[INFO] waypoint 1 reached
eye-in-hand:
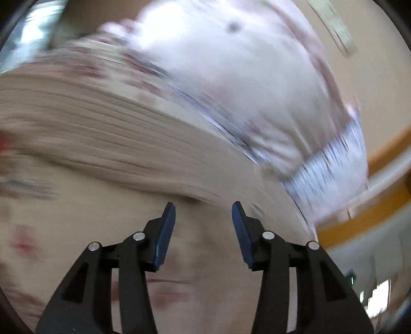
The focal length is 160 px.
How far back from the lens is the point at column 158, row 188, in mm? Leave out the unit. 158
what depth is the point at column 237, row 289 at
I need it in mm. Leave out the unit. 153
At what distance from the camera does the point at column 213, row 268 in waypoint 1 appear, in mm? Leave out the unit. 153
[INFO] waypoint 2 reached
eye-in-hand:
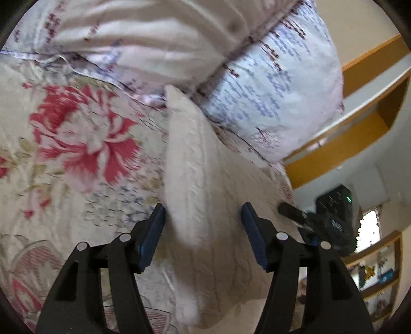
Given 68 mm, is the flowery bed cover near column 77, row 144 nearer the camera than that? no
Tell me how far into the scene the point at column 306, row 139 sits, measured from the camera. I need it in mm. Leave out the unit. 407
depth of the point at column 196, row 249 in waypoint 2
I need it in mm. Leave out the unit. 97
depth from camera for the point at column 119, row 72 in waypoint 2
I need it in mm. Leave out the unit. 134
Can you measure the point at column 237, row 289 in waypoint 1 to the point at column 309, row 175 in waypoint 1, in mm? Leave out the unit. 427
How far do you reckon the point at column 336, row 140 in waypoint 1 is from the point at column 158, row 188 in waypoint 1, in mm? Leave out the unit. 535
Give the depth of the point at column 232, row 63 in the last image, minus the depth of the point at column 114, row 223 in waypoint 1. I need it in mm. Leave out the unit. 116
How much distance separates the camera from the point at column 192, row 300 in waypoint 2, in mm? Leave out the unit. 80
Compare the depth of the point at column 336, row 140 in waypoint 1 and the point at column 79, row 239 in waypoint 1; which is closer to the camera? point at column 79, row 239 in waypoint 1
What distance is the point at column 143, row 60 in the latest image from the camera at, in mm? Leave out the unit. 135
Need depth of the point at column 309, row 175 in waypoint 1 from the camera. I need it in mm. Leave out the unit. 430
